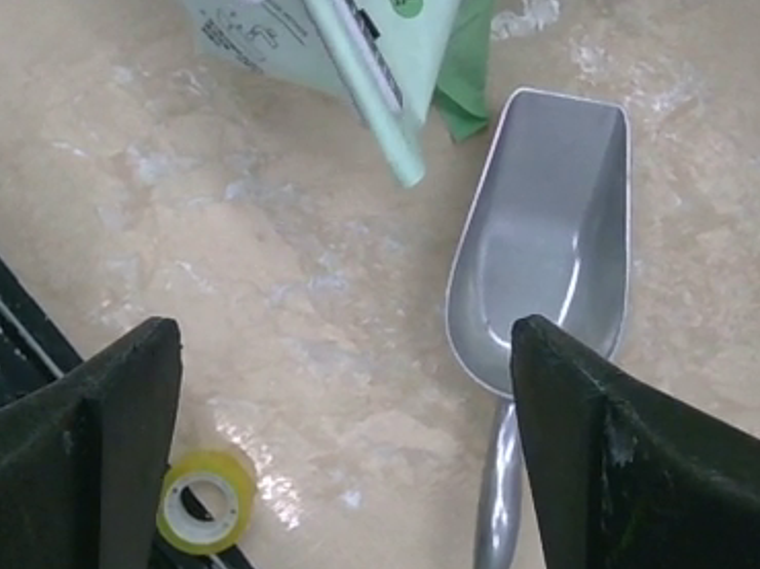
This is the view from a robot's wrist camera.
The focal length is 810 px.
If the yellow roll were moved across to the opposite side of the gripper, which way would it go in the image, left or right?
Right.
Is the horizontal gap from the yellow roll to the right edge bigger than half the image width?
Yes.
